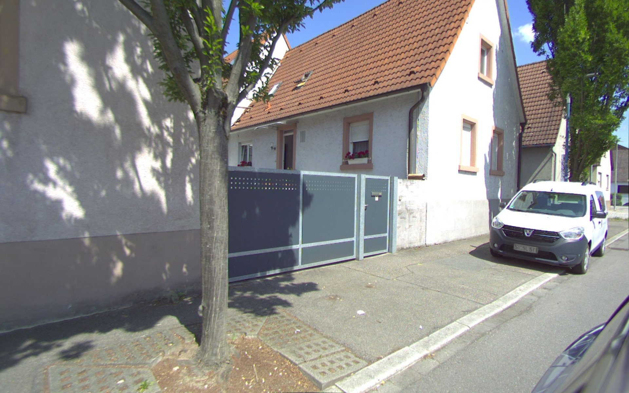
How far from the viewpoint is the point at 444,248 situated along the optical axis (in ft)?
26.2

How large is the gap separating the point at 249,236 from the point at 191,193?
1.13 m

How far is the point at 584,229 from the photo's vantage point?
20.0ft

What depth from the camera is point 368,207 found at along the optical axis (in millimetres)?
6915

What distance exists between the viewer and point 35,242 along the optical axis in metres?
3.24

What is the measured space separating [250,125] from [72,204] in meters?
11.0

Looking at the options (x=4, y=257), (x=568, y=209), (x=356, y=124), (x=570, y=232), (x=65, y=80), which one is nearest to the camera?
(x=4, y=257)

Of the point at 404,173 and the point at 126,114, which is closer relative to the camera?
the point at 126,114

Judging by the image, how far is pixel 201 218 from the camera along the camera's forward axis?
4.42 meters

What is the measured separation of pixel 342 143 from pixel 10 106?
8483 mm

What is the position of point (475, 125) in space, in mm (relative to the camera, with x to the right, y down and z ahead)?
(5162, -2028, 10171)

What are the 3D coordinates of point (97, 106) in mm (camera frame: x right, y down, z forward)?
(-2349, -919, 3589)

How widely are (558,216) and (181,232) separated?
7043mm

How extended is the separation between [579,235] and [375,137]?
5202 mm

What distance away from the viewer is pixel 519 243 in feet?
21.6

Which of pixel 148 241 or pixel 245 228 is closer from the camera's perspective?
pixel 148 241

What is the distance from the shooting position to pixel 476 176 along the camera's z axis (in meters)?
10.2

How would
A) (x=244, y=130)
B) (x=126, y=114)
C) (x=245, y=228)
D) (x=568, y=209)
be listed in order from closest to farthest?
(x=126, y=114), (x=245, y=228), (x=568, y=209), (x=244, y=130)

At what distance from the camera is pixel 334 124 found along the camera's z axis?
1085cm

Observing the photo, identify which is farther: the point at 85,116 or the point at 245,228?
the point at 245,228

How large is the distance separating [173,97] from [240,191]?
8.12 ft

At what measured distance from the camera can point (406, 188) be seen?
25.2 feet

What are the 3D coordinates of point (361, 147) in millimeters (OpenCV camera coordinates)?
(1655, -1390, 10438)
